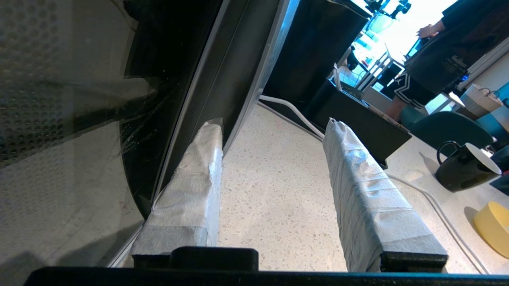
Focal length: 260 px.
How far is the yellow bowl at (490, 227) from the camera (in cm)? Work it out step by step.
Physical size ≈ 9.5 cm
Edge pixels: (490, 201), (490, 247)
Size in pixels = 247 − 201 = 46 px
Distance from the camera = focal length × physical size / size in pixels = 260 × 9.5 / 46 = 53.7 cm
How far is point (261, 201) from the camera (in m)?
0.325
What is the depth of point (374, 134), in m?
0.464
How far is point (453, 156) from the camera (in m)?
0.585
